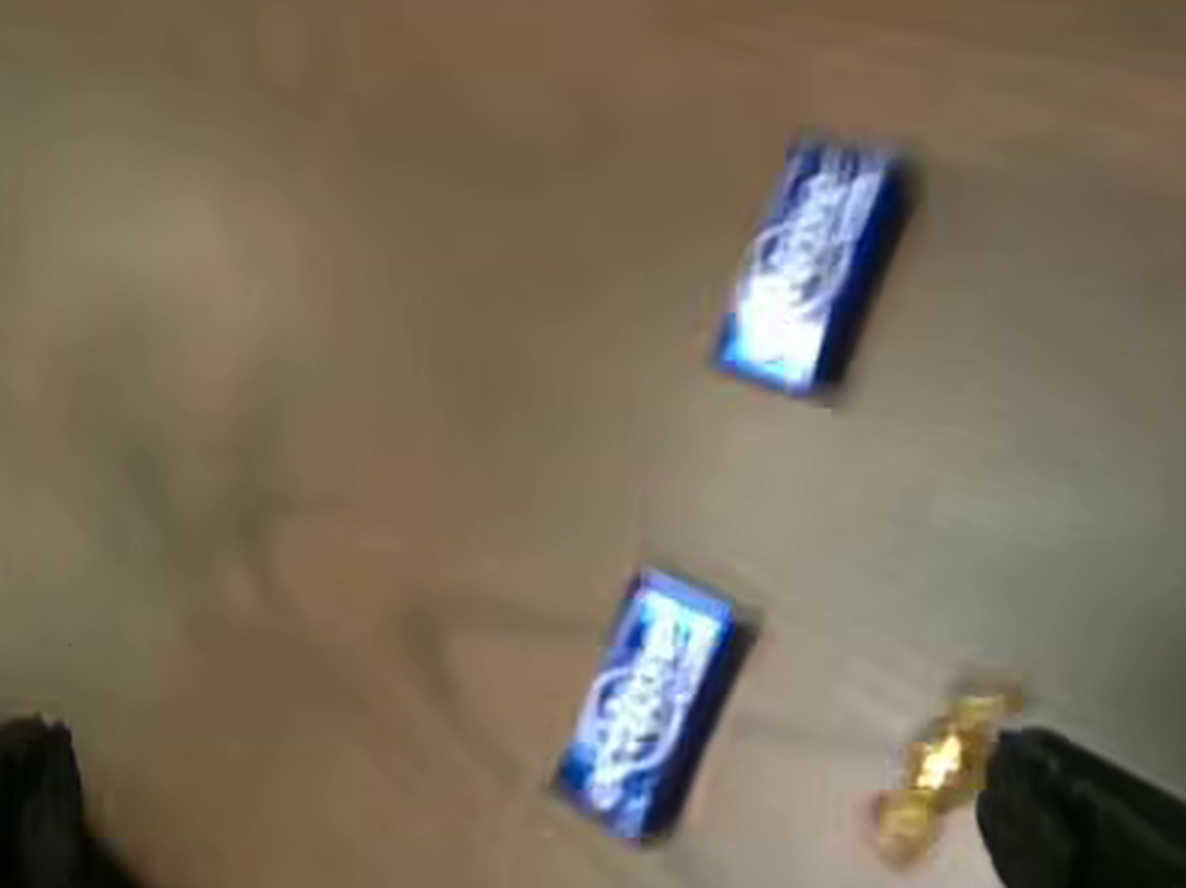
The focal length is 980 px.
Input: What's the blue candy bar at (680, 639)'s width? No need to be exact.
Output: 38 millimeters
Input: Checking: how far is the blue candy bar at (680, 639) from my camera right now? No need to be exact.
Output: 300 millimeters
Input: Whats the length of the blue candy bar at (680, 639)
No need to be exact.
Output: 80 millimeters
